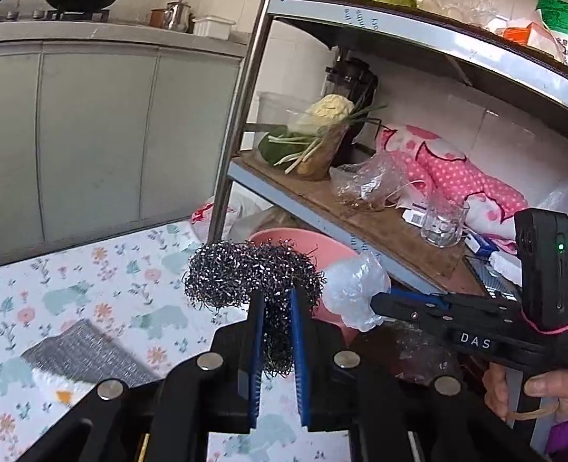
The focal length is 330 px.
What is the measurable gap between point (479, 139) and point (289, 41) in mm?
731

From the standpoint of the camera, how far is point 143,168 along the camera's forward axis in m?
1.10

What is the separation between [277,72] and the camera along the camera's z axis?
1093 millimetres

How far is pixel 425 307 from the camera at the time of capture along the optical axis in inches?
8.59

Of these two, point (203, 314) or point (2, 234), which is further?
point (2, 234)

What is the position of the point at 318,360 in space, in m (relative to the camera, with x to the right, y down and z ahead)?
(0.010, 0.036, 0.085)

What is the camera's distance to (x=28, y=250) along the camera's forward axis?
857 millimetres

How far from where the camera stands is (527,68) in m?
0.34

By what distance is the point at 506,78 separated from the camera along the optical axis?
0.37 meters

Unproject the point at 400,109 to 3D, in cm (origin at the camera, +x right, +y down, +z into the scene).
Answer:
(33.8, -34.7, 85.0)

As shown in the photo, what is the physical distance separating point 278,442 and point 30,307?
296 mm

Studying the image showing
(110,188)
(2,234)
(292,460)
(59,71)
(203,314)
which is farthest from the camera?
(110,188)

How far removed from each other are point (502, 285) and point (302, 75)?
896mm

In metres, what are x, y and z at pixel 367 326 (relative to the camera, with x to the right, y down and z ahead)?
(0.068, 0.079, 0.253)

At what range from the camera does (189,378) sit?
0.237 feet

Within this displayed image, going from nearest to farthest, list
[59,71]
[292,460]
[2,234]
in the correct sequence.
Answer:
[292,460] → [59,71] → [2,234]

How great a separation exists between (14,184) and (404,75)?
1207 millimetres

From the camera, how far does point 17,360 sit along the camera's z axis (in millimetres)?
217

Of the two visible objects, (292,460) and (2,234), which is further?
(2,234)

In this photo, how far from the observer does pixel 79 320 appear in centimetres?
29.1

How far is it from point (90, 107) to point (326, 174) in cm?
73.7

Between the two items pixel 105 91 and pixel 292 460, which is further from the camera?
pixel 105 91

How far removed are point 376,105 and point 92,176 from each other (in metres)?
0.94
